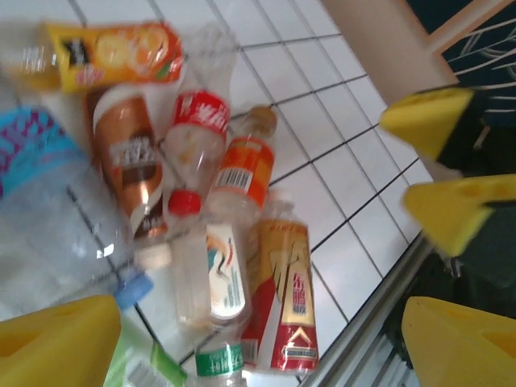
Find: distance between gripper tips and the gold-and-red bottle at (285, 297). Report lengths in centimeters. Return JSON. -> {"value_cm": 20.2}
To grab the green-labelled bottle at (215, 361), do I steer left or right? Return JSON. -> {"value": "left"}
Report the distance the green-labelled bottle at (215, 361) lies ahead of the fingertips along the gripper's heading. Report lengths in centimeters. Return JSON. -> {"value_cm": 9.9}
